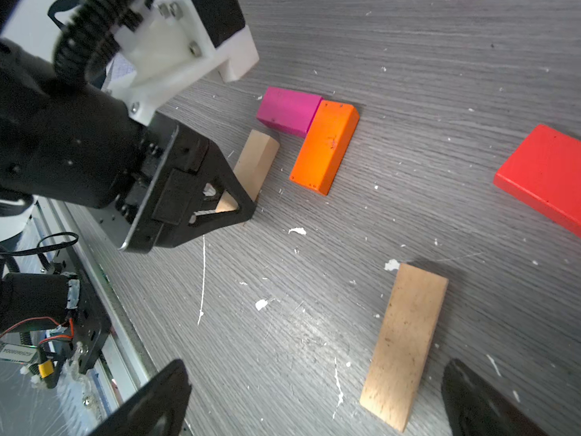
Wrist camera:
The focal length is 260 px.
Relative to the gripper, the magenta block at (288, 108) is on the left.
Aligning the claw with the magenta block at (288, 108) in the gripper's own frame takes 1.1 inches to the left and 2.7 inches up.
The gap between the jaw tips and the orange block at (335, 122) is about 5.7 inches.
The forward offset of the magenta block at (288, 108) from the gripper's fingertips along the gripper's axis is 6.4 inches.
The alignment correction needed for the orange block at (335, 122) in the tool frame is 0.3 inches to the right and 2.5 inches up.
